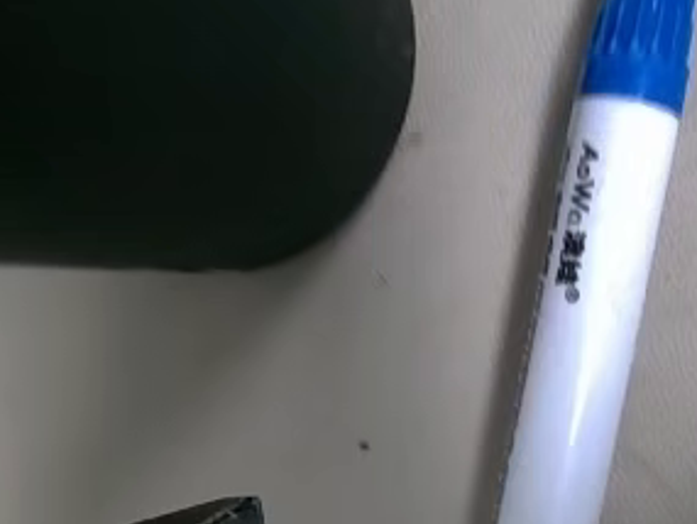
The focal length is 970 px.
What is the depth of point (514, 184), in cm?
13.1
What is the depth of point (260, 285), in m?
0.143
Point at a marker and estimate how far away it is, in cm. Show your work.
Location: (639, 57)
Edges: (534, 330), (632, 350)
Span in the image = √((632 - 534)² + (350 - 330)²) = 100 px
Actual span ≈ 1.2 cm
Distance = focal length × actual span / span in the image = 970 × 1.2 / 100 = 11.6 cm
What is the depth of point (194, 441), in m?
0.148
